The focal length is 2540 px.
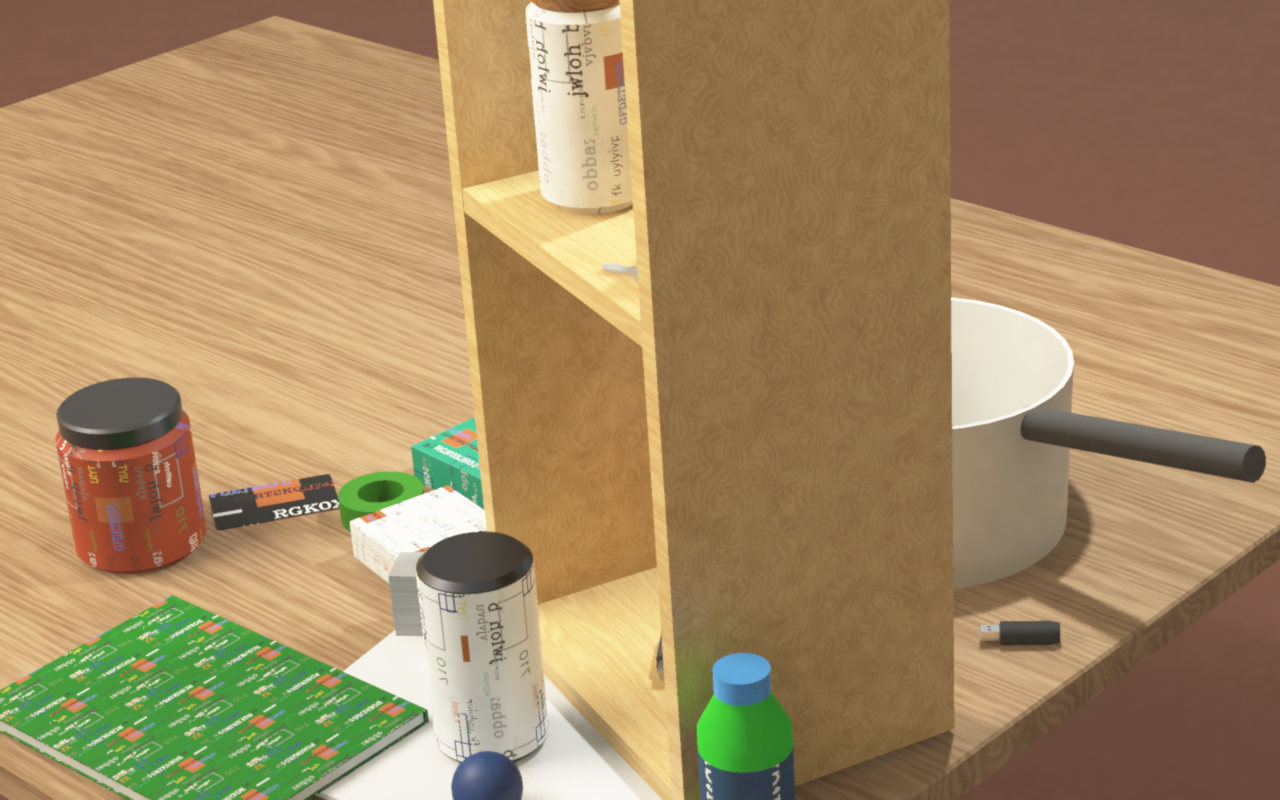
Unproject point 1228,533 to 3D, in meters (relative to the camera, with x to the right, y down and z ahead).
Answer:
(0.381, 0.086, 1.642)

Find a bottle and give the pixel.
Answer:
(745, 735)

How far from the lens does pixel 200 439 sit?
1.854 metres

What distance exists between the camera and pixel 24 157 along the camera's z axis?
7.928ft

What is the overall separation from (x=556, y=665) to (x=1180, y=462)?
15.19 inches

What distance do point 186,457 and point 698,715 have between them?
0.471m

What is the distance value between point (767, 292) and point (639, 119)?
4.92 inches

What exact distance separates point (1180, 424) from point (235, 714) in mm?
701

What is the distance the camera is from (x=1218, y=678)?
2.823 m

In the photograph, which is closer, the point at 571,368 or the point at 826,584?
the point at 826,584

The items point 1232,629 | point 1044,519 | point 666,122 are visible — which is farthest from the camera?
point 1232,629

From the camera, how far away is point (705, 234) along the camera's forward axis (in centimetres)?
124.9

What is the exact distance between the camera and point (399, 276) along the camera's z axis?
82.81 inches

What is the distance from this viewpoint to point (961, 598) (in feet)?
5.215

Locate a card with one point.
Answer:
(274,502)

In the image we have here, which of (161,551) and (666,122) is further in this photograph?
(161,551)

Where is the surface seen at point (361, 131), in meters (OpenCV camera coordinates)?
(-0.266, -0.256, 2.424)

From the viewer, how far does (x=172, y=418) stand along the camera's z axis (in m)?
1.656

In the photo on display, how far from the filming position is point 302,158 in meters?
2.368
